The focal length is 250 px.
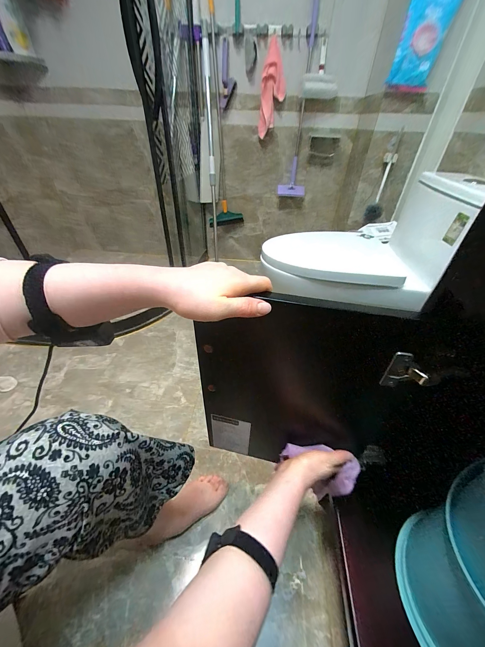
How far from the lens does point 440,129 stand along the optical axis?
100.3 centimetres

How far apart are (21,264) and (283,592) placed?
0.78 metres

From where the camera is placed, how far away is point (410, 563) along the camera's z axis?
425mm

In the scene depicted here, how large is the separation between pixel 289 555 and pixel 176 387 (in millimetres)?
602

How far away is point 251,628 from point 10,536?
0.860 ft

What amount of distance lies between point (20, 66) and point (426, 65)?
1.90 metres

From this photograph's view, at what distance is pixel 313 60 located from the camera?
1.04 metres

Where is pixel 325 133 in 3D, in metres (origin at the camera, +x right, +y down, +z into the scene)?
(0.406, -0.924, 1.211)

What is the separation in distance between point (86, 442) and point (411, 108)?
144.7 cm

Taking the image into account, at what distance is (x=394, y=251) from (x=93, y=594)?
1439mm

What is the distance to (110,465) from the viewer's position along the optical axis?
0.31 meters

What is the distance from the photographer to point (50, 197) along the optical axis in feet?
5.50

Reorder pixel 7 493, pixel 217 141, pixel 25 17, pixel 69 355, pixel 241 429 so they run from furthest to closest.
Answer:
1. pixel 25 17
2. pixel 217 141
3. pixel 69 355
4. pixel 241 429
5. pixel 7 493

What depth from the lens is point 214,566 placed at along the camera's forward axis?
280mm

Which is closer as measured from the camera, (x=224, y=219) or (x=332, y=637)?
(x=332, y=637)

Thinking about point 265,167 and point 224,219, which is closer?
point 265,167

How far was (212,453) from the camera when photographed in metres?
0.77

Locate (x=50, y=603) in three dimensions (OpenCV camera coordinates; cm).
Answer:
(-40.4, 59.0, 52.4)

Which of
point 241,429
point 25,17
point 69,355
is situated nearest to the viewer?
point 241,429

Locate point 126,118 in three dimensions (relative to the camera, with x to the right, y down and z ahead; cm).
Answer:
(-67.5, -119.4, 144.5)

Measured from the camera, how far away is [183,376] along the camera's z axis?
1006mm

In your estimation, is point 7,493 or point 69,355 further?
point 69,355

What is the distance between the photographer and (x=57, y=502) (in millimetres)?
274
